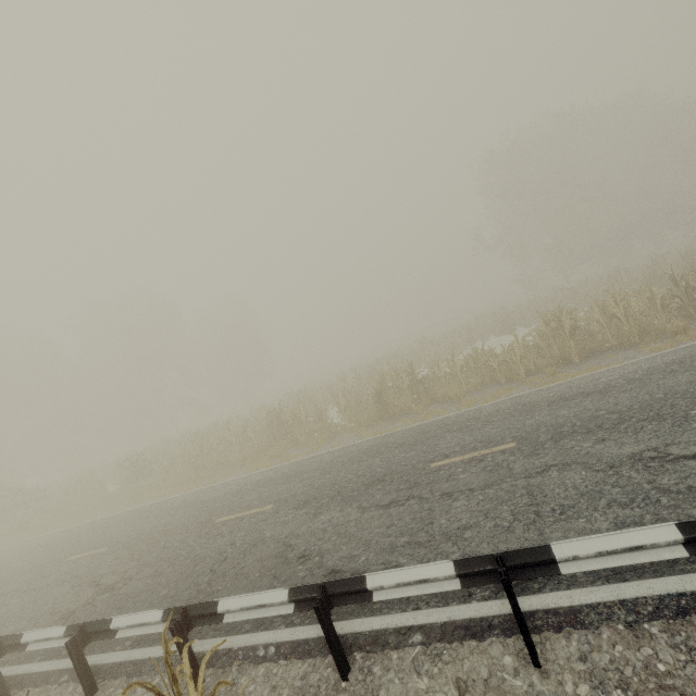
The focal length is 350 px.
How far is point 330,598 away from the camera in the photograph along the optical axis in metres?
3.95

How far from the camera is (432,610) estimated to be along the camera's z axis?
4.04 meters

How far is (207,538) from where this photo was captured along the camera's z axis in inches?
324

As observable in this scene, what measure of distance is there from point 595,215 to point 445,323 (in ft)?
80.2

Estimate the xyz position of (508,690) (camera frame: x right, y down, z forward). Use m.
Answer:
(1.43, 3.05, 3.10)

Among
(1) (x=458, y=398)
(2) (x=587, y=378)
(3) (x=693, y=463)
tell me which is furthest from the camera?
(1) (x=458, y=398)

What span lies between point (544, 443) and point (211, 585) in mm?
6650

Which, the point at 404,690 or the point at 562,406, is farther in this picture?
the point at 562,406

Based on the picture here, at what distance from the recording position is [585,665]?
120 inches

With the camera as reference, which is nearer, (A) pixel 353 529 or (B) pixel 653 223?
(A) pixel 353 529

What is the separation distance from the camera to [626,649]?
3.04 m

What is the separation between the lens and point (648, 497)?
4.37 meters

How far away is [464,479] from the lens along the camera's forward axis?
6.42 metres

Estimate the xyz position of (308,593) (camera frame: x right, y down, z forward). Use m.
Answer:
(-0.46, 2.86, 4.06)

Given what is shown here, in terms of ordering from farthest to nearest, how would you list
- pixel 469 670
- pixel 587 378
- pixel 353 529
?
pixel 587 378 > pixel 353 529 > pixel 469 670

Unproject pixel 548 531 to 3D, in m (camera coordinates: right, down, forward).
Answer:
(2.58, 2.36, 4.47)

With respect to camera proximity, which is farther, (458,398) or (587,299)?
(587,299)

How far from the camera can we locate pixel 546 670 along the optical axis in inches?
123

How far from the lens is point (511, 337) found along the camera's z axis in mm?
25469
